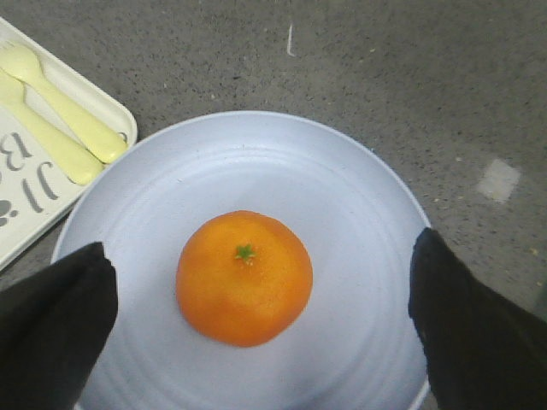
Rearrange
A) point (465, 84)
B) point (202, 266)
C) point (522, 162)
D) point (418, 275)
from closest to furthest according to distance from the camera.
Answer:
1. point (418, 275)
2. point (202, 266)
3. point (522, 162)
4. point (465, 84)

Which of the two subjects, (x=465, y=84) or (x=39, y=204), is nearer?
(x=39, y=204)

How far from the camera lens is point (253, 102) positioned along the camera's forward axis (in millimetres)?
340

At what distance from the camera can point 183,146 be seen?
28.8 centimetres

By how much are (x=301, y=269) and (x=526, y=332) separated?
148mm

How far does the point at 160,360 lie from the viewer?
0.240m

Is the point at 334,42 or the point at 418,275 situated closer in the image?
the point at 418,275

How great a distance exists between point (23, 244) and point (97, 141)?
8.6 centimetres

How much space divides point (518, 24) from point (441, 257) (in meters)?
0.402

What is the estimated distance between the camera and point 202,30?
1.233 ft

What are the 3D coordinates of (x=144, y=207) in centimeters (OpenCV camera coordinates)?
(-8.6, 1.4, 27.7)

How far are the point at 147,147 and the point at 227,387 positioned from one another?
15.4 centimetres

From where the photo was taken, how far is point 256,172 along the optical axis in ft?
0.987

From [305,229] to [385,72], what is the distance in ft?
0.549

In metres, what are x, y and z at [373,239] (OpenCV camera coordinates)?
(0.066, 0.035, 0.276)

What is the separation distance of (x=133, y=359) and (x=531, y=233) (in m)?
0.272

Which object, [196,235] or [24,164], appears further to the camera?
[24,164]

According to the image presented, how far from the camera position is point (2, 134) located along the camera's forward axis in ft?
1.003

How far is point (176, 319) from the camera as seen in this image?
0.824 feet

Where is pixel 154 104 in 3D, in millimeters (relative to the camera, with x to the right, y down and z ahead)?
(-95, -65, 333)

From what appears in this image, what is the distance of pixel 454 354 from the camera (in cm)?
8.5

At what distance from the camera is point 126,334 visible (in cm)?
24.6

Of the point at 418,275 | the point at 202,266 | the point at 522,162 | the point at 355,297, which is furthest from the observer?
the point at 522,162
